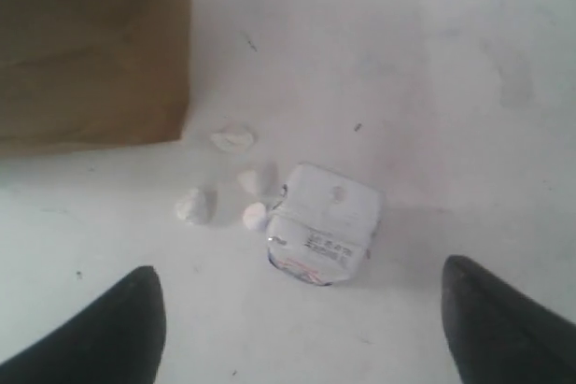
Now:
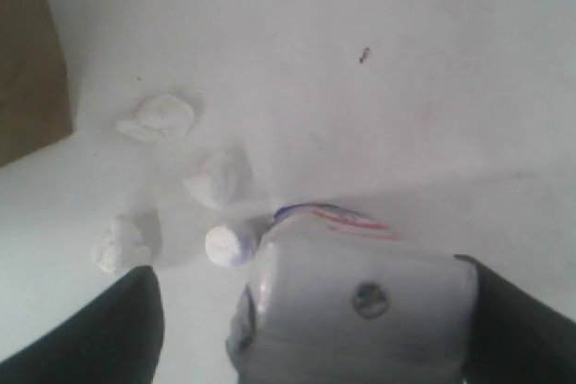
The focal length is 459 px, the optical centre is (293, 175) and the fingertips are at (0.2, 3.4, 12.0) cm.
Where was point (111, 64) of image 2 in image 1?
[212, 105]
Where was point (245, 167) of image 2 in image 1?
[275, 175]
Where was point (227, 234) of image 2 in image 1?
[259, 206]
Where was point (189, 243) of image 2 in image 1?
[233, 213]
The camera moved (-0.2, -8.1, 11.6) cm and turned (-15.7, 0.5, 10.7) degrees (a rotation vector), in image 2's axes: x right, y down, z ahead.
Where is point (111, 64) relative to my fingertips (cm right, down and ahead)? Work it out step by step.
Match in image 1: (212, 105)
Lens distortion: small
Without the rotation = (212, 105) rotated by (15.7, -0.5, -10.7) degrees = (176, -14)
Shift in y = -14 - 64 = -78 px
Pixels from centre = -14 - 175 = -189 px
Depth = (focal length · move down - pixels from centre · move ahead) / shift = (459 · (-8.1) - (-189) · 11.6) / (-78) = (-3717.9 - (-2192.4)) / (-78) = -1525.5 / (-78) = 19.6 cm
Right of the camera = (x - centre x) · depth / focal length = (111 - 293) · 19.6 / 459 = -7.8 cm
Down from the camera = (y - centre y) · depth / focal length = (64 - 175) · 19.6 / 459 = -4.7 cm
Offset = (right, down, depth) - fingertips = (-7.8, -4.7, 19.6) - (0.2, 3.4, 12.0) = (-8.0, -8.1, 7.6) cm
Between the fingers? no
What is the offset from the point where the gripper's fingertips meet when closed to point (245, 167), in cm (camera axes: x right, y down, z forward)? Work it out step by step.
Match in image 1: (275, 175)
Lens distortion: small
Without the rotation = (275, 175) rotated by (15.7, -0.5, -10.7) degrees = (258, 51)
Shift in y = 51 - 167 = -116 px
Pixels from centre = 51 - 175 = -124 px
Depth = (focal length · move down - pixels from centre · move ahead) / shift = (459 · (-8.1) - (-124) · 11.6) / (-116) = (-3717.9 - (-1438.4)) / (-116) = -2279.5 / (-116) = 19.7 cm
Right of the camera = (x - centre x) · depth / focal length = (245 - 293) · 19.7 / 459 = -2.1 cm
Down from the camera = (y - centre y) · depth / focal length = (167 - 175) · 19.7 / 459 = -0.3 cm
Offset = (right, down, depth) - fingertips = (-2.1, -0.3, 19.7) - (0.2, 3.4, 12.0) = (-2.3, -3.7, 7.7) cm
Between the fingers? no
